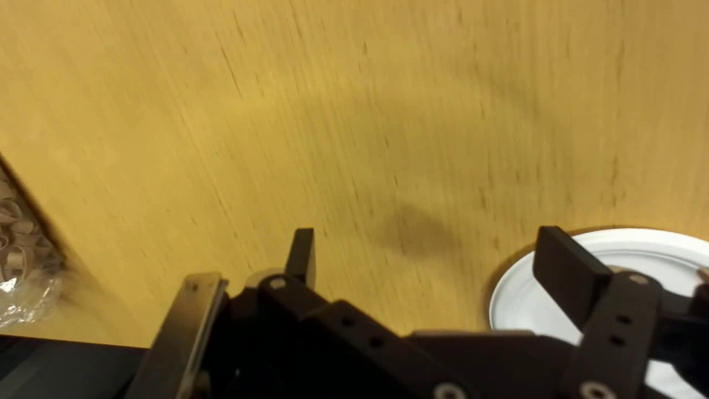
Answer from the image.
The image puts the plate @ [527, 302] at a depth of 12.5 inches.
The image puts the surface at [14, 282] at a depth of 17.0 inches.
In this photo, of the surface at [221, 259] and the surface at [546, 277], the one closer to the camera is the surface at [546, 277].
